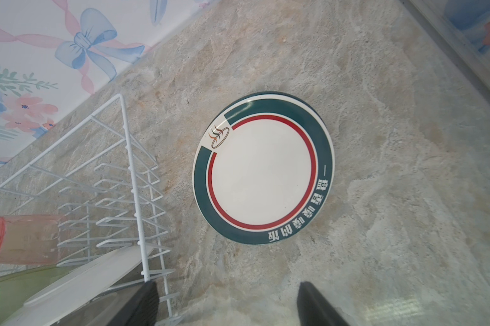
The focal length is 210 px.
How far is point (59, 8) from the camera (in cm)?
37.6
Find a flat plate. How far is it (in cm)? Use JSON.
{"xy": [263, 170], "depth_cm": 27.3}
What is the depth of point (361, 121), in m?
0.24
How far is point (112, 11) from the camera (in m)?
0.40
